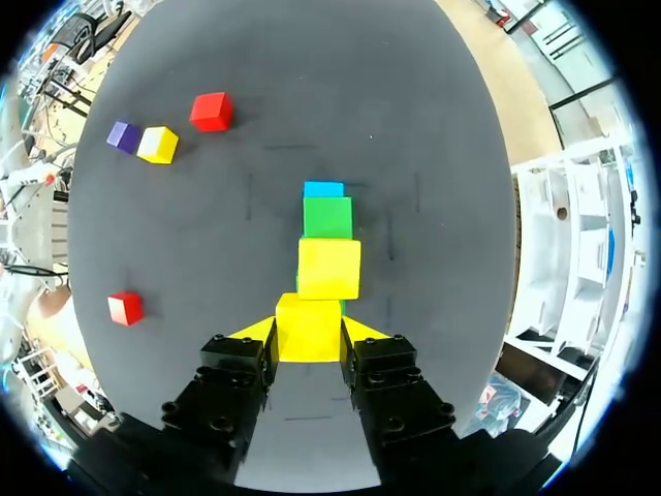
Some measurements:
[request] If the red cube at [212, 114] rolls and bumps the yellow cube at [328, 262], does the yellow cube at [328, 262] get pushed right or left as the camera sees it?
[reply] right
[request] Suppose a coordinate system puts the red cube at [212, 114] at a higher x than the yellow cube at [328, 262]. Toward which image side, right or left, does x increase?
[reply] left
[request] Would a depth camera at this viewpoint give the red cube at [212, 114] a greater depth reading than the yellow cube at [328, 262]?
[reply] yes
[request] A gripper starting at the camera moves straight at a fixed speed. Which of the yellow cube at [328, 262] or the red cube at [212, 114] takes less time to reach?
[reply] the yellow cube
